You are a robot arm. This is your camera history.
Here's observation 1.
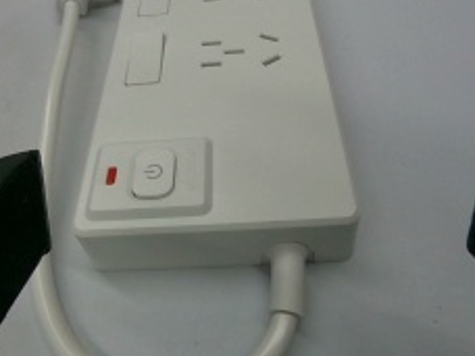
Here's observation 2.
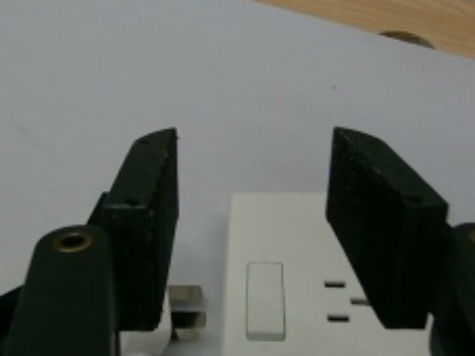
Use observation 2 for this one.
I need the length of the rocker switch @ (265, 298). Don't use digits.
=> one inch
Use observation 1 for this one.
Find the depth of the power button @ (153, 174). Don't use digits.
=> six inches
